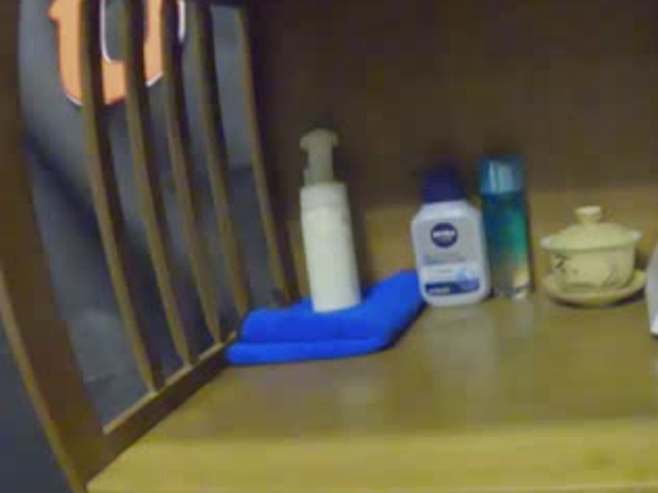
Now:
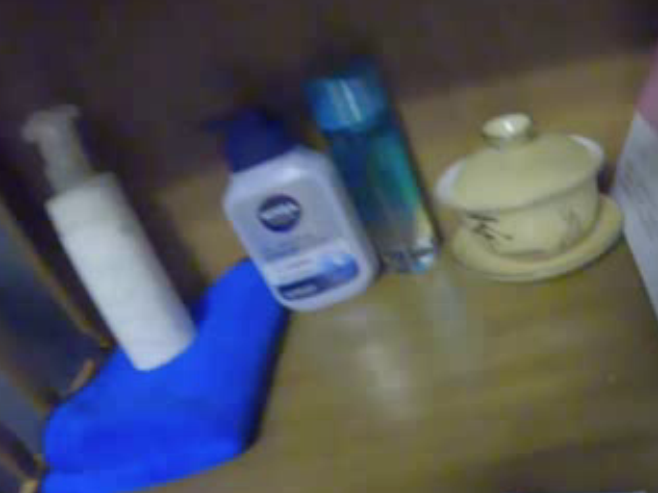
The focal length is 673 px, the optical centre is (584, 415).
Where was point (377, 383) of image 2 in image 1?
[474, 335]
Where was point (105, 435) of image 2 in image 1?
[284, 325]
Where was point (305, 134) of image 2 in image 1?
[471, 192]
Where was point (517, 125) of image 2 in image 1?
[594, 212]
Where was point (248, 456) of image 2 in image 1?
[375, 356]
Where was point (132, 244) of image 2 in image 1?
[344, 230]
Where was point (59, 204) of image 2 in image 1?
[307, 191]
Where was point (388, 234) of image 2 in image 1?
[502, 270]
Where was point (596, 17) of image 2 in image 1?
[656, 157]
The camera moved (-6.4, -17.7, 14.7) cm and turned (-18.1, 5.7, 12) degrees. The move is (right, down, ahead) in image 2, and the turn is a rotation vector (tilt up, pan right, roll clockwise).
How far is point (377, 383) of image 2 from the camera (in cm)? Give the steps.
Same point in image 1: (474, 335)
Lens distortion: too large to triangulate
Depth by eye ≈ 29.7 cm
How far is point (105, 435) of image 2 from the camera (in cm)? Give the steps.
Same point in image 1: (284, 325)
Lens distortion: too large to triangulate
Depth by eye ≈ 26.6 cm
